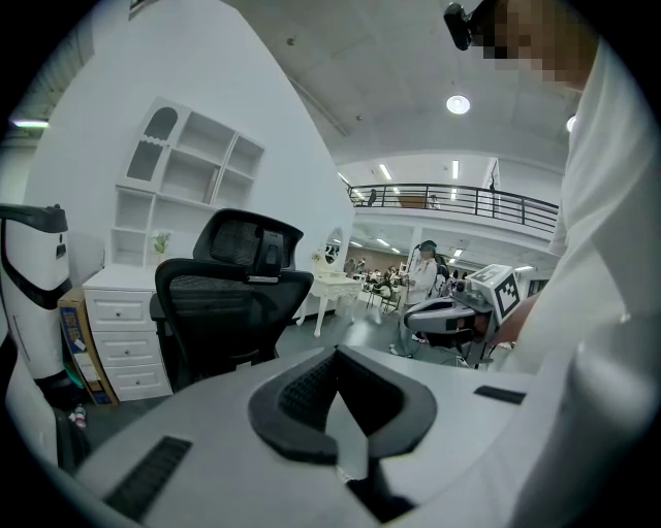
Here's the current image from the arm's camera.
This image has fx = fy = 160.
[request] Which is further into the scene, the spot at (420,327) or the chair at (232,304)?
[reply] The chair at (232,304), I'd say.
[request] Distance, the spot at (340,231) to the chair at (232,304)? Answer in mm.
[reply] Somewhere around 2376 mm.
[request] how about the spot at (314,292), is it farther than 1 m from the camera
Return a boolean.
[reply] true
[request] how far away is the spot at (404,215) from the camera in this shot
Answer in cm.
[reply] Somewhere near 398.2 cm.
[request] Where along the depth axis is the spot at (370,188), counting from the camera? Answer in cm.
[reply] Somewhere near 511.1 cm.
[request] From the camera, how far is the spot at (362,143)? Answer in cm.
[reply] Roughly 473.4 cm.
